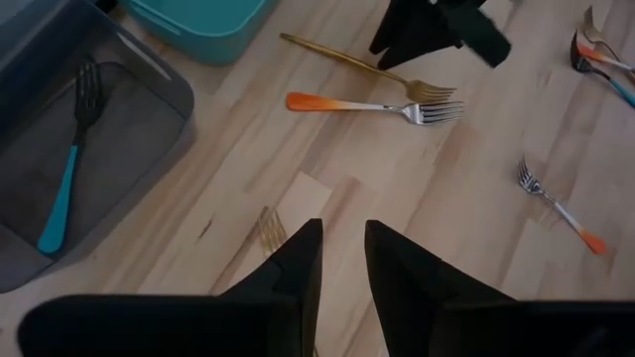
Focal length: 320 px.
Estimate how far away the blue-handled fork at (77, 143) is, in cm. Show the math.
Real span ≈ 18.1 cm
Edge pixels: (53, 253), (96, 64)
Apparent span = √((96 - 53)² + (253 - 64)²) = 194 px
Distance = focal length · real span / apparent span = 320 · 18.1 / 194 = 29.9 cm
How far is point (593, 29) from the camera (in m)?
0.47
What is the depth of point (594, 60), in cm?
46.5
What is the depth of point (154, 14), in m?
0.27
